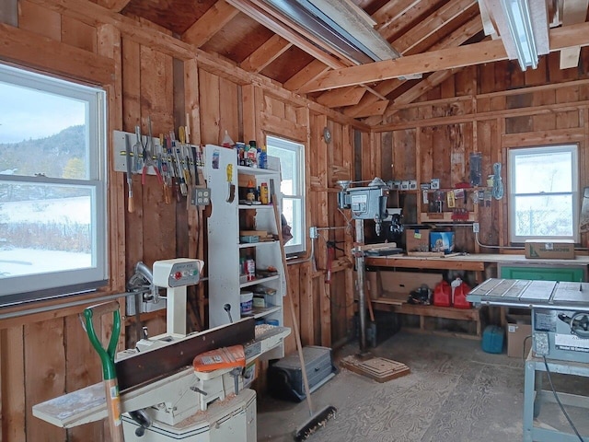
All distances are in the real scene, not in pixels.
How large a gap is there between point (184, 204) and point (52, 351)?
1121 millimetres

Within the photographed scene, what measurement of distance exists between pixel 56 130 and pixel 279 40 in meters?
1.78

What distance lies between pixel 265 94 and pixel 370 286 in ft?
8.17

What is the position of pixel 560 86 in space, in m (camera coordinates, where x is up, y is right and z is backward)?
(1.39, 2.75, -4.44)

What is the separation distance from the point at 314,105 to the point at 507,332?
9.75 ft

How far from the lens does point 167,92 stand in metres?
2.71

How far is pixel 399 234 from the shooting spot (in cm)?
521

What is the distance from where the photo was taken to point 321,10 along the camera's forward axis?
238 cm

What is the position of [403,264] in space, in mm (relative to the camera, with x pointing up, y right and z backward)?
(-474, 1182, -4656)

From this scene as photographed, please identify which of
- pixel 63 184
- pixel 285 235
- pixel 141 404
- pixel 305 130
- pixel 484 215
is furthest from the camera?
pixel 484 215

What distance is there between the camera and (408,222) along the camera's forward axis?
5.25 m

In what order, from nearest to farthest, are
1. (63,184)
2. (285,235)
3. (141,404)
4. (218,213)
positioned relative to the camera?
(141,404)
(63,184)
(218,213)
(285,235)

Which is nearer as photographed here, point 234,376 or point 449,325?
point 234,376

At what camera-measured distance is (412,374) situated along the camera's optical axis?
3.79 metres

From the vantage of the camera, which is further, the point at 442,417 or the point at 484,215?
the point at 484,215

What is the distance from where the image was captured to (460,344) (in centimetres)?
461

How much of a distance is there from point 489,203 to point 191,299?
11.7 feet

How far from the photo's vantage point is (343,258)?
477 cm

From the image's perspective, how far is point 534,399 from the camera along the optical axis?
2559 millimetres

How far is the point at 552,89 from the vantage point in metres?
4.53

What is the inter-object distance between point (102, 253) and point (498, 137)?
422 centimetres

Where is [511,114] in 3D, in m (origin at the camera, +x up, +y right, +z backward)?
(1.15, 2.35, -4.66)

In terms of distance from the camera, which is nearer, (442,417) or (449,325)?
(442,417)
